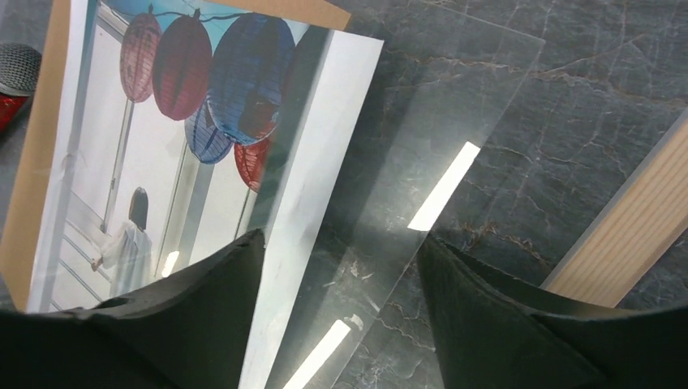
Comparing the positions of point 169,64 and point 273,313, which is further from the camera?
point 169,64

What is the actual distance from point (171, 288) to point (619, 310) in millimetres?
93

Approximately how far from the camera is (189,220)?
0.215 metres

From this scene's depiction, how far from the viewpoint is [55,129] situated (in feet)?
1.043

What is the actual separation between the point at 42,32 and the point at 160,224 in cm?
33.2

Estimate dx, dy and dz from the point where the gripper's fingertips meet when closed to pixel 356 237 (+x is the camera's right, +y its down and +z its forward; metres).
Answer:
(0.008, 0.004, 0.024)

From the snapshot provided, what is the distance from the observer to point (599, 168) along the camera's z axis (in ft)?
0.408

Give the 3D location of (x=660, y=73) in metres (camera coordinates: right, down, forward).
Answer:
(0.107, -0.041, 0.117)

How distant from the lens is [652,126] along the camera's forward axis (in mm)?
117

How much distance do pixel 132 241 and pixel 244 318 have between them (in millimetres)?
176

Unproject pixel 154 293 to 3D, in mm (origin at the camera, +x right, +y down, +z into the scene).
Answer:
(-43, 23, 80)

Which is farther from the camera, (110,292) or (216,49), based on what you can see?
(110,292)

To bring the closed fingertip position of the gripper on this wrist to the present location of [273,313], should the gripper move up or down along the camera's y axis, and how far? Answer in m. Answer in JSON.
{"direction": "down", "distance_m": 0.043}

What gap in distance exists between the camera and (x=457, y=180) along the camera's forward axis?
15.0 cm

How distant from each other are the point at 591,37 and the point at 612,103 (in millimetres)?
26

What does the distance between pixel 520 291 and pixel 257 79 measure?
0.505 feet

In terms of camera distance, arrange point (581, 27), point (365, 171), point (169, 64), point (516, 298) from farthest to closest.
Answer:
point (169, 64), point (365, 171), point (581, 27), point (516, 298)

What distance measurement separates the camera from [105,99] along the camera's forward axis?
0.267 m

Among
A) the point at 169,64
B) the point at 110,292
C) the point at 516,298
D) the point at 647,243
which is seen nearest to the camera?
the point at 516,298

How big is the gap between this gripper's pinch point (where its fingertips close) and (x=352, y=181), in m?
0.037

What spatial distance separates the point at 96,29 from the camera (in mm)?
271

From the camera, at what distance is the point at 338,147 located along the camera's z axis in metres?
0.154

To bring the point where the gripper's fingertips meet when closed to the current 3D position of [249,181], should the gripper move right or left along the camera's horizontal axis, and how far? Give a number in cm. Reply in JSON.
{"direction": "left", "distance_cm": 4.8}

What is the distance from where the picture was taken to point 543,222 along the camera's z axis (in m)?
0.133

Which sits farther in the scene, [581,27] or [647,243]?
[581,27]

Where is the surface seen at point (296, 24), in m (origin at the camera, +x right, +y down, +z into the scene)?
(-0.022, -0.081, 0.165)
